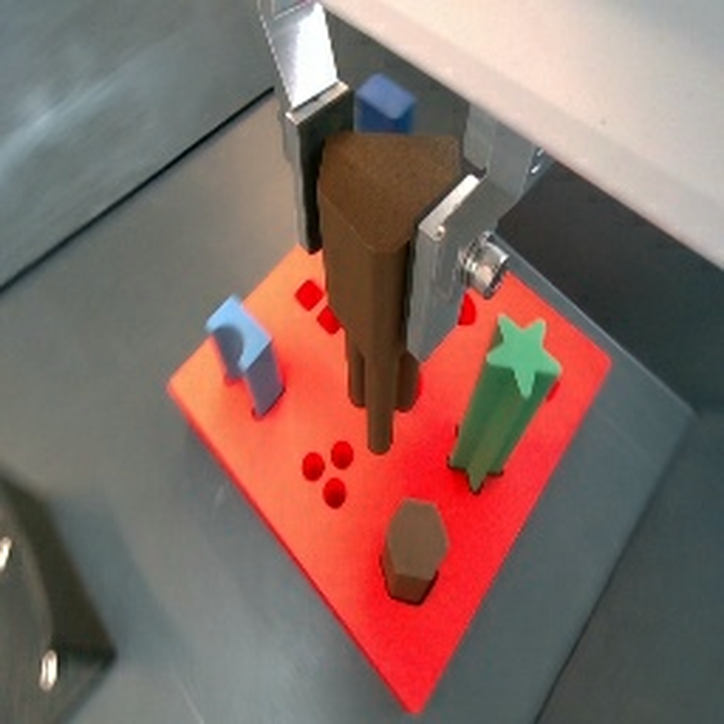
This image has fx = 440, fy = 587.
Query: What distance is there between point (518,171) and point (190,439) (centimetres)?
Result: 31.6
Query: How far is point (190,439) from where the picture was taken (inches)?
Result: 13.9
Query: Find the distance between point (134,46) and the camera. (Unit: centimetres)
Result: 44.6
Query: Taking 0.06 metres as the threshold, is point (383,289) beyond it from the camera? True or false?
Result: True
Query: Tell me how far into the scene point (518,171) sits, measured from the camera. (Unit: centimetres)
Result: 9.9
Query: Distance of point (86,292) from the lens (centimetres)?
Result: 41.0
